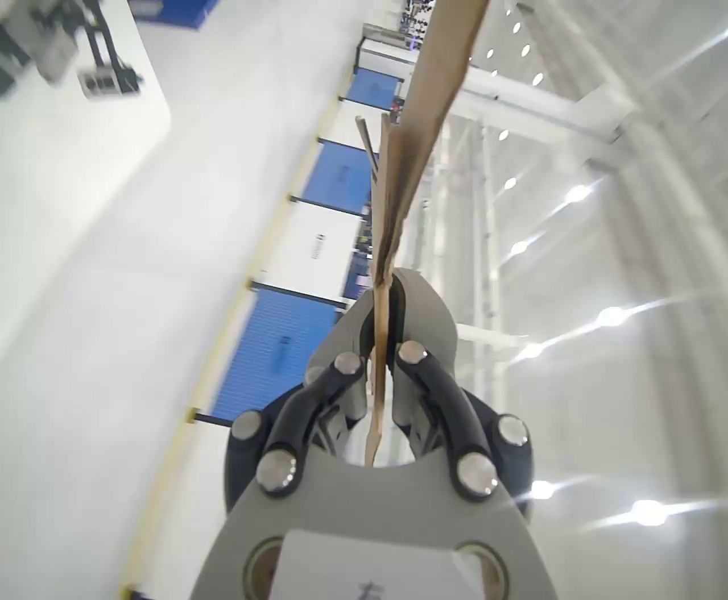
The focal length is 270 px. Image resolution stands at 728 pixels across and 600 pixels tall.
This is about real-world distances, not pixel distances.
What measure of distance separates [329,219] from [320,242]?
439 millimetres

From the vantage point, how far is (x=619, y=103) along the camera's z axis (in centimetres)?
323.0

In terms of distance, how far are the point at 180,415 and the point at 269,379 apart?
2.838ft

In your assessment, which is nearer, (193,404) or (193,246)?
(193,246)

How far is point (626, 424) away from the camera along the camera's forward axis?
2.68 m

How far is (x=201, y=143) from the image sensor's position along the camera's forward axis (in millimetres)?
1867

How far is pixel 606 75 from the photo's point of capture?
11.269 feet

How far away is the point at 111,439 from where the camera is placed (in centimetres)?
157.7

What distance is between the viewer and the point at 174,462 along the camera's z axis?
7.846ft

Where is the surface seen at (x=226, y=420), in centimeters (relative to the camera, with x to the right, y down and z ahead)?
(-149.0, 137.7, 268.0)

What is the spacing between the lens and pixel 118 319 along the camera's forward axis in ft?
4.95

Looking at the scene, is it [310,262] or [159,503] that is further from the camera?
[310,262]

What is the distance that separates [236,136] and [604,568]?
5.41 meters

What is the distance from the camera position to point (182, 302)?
82.21 inches

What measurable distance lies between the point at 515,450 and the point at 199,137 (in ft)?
7.95

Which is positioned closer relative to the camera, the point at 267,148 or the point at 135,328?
the point at 135,328

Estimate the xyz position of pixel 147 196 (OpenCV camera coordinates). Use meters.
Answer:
(-1.337, -0.527, 1.521)

